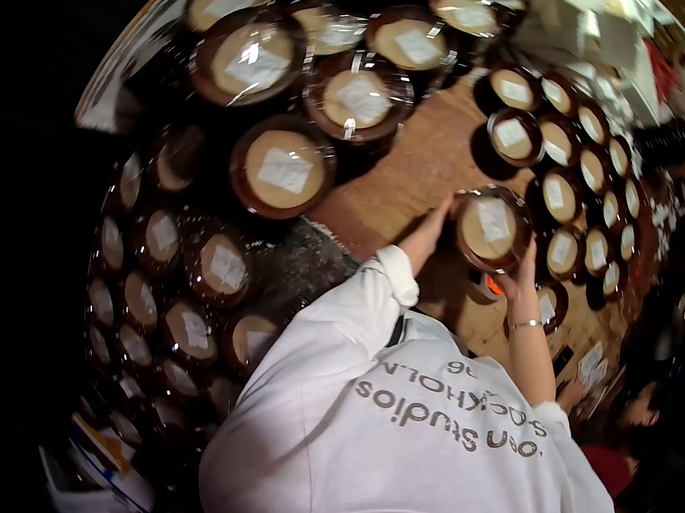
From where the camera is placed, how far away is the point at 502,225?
0.41 meters

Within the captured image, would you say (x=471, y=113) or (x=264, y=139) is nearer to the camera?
(x=264, y=139)

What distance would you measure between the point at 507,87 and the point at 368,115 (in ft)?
1.38

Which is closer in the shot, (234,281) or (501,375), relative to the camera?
(501,375)

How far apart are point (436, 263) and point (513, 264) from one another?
19.9 centimetres

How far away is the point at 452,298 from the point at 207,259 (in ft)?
1.72

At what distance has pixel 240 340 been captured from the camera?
424 millimetres

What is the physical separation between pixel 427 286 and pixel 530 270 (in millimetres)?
253

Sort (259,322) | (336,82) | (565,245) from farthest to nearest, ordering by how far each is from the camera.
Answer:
1. (565,245)
2. (259,322)
3. (336,82)

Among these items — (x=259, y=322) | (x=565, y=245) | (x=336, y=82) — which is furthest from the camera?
(x=565, y=245)

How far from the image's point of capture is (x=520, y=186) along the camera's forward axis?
54.3cm

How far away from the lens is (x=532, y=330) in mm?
329

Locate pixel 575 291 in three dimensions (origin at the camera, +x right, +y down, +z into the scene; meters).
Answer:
(0.679, 0.105, 0.557)

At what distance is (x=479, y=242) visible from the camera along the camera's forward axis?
40.7 cm

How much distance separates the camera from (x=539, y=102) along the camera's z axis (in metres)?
0.45

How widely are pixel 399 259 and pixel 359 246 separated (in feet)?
0.77

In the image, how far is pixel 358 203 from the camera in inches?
22.65

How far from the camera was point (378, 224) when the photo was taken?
0.58m

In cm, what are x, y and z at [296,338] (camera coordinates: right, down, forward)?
(-4.7, 8.1, 25.7)

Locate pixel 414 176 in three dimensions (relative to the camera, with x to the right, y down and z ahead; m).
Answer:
(0.157, -0.180, 0.565)

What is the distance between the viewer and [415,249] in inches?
16.43

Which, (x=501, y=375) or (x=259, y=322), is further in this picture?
(x=259, y=322)

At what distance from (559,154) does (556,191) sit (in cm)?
9.9
